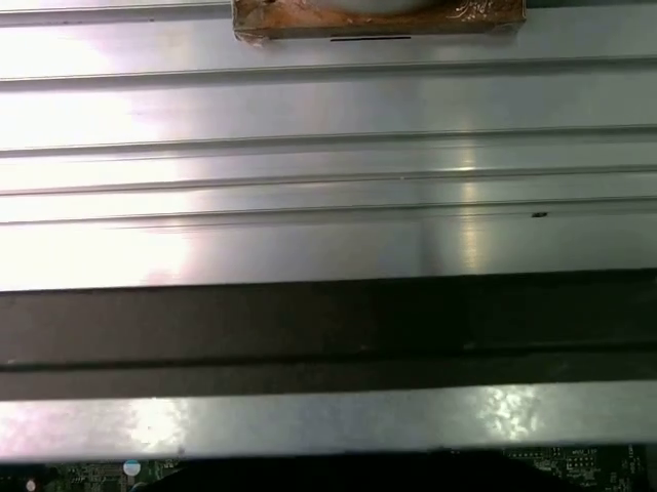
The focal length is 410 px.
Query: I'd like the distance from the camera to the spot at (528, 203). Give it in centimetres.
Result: The camera is 23.2 centimetres from the spot at (528, 203).
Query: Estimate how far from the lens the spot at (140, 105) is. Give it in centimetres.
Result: I'd say 22.3 centimetres.
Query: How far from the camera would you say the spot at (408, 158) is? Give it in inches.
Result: Somewhere near 9.0 inches.
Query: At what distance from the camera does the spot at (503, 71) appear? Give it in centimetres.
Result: Around 22.4 centimetres.
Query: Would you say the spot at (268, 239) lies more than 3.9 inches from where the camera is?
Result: yes
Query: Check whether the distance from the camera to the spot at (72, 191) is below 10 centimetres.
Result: no
